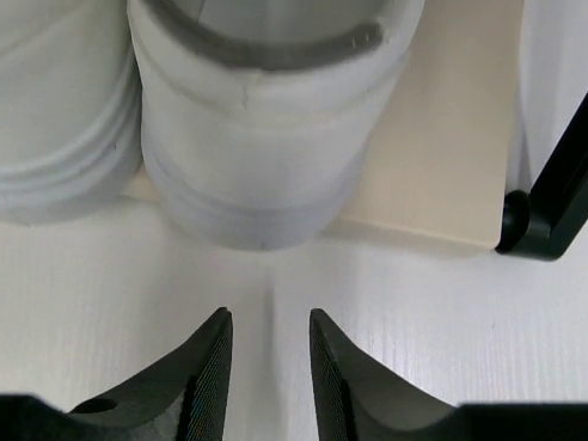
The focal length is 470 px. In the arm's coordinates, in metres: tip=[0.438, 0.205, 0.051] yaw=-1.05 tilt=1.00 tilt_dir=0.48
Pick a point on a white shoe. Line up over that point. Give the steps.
White shoe: pixel (16, 80)
Going straight down, the gripper lands at: (263, 322)
Gap right in the picture ≈ -0.057 m
Gap up in the picture ≈ 0.049 m
Picture right, in the arm's axes = (cos(yaw), sin(yaw)) = (cos(-1.05), sin(-1.05)) = (0.498, -0.867)
Picture up, in the arm's axes = (-sin(yaw), cos(yaw)) = (0.867, 0.498)
Move = gap right × picture right + gap up × picture up = -0.057 × (0.498, -0.867) + 0.049 × (0.867, 0.498) = (0.014, 0.074) m
Target = tip + move = (0.438, 0.205) + (0.014, 0.074) = (0.452, 0.279) m
Length of the move = √(0.014² + 0.074²) = 0.075 m
Lined up already (within 0.02 m)? 0.075 ≥ 0.02, so no
